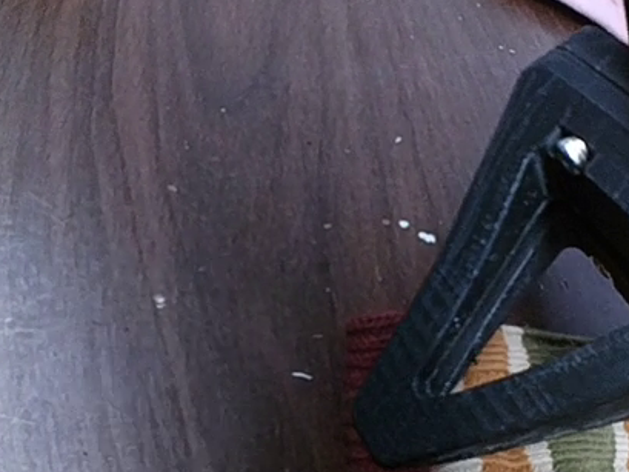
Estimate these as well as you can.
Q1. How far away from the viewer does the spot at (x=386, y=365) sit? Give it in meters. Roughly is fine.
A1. 0.09 m

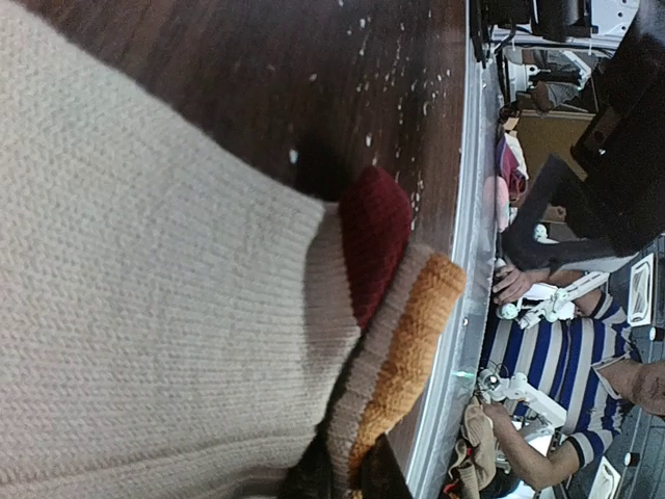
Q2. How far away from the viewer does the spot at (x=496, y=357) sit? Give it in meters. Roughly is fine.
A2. 0.96 m

